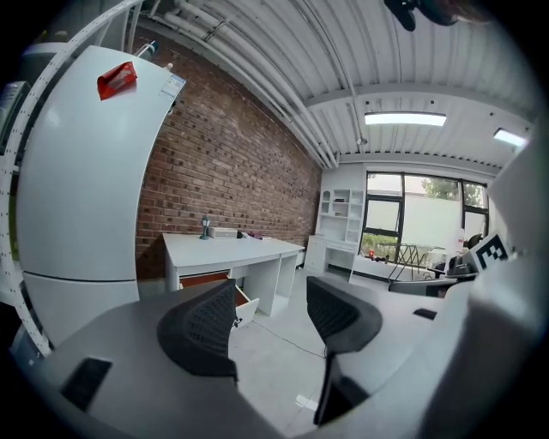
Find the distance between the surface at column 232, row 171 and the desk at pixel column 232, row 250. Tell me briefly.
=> 2.8 ft or so.
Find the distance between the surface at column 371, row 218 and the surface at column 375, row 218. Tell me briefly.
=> 0.4 ft or so.
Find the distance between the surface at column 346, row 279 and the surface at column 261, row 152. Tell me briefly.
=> 9.1 ft or so.
